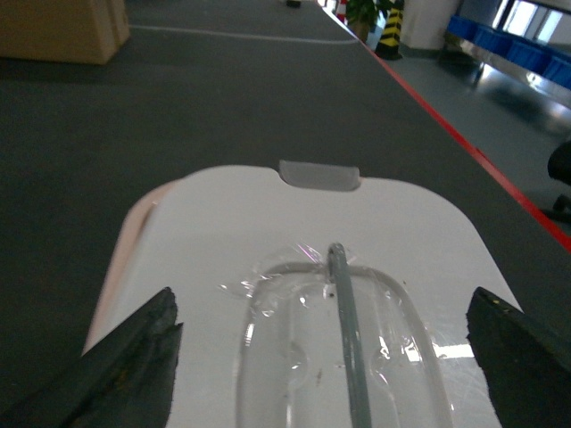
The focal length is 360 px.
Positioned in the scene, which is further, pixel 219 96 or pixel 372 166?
pixel 219 96

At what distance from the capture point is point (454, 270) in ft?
0.771

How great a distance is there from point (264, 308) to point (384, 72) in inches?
41.62

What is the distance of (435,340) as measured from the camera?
19.4 centimetres

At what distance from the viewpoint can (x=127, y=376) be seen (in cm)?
7.3

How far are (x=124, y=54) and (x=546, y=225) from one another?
3.434 ft

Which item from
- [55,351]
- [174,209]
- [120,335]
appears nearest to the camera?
[120,335]

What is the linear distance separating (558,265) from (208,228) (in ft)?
1.686

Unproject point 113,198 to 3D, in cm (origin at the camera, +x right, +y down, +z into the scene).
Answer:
(-25.3, -3.3, 50.7)

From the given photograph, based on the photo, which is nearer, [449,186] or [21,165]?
[21,165]

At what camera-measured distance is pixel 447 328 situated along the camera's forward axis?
200 mm

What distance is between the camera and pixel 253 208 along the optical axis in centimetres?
25.8

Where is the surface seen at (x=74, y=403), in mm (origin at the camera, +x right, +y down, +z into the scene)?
(-37, 31, 61)

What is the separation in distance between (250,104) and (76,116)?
345 millimetres

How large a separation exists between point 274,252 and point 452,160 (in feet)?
1.992

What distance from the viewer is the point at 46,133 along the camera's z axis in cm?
62.1

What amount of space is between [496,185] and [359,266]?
55.1 centimetres

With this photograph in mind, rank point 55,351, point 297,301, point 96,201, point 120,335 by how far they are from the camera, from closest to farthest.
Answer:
point 120,335 → point 297,301 → point 55,351 → point 96,201

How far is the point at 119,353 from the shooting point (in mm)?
72

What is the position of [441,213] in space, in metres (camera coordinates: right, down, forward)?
(0.115, -0.007, 0.280)

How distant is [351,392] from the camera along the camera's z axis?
16.8 cm

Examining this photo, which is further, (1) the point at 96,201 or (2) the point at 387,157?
(2) the point at 387,157

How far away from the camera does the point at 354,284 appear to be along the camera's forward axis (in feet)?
0.715
